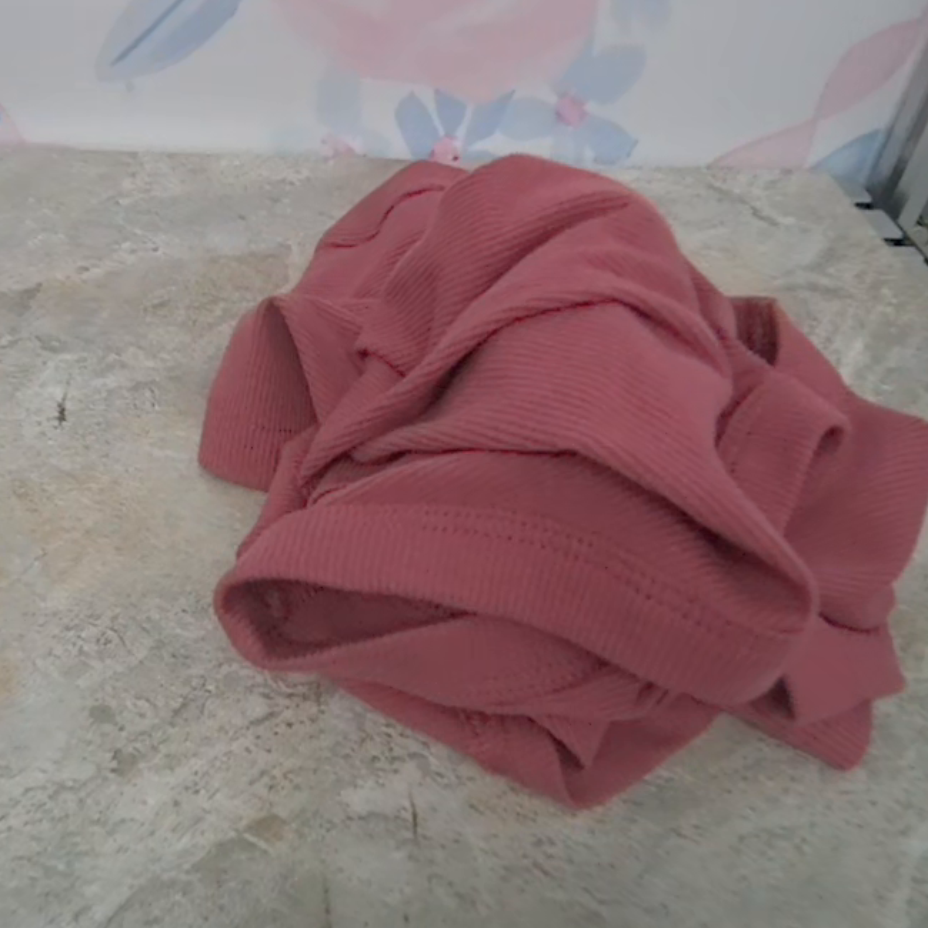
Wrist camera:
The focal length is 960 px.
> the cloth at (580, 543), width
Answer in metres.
The cloth at (580, 543) is approximately 0.110 m in width.
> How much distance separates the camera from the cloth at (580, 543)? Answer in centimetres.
The depth of the cloth at (580, 543) is 17.4 cm.
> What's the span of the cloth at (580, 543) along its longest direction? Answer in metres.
The span of the cloth at (580, 543) along its longest direction is 0.174 m.
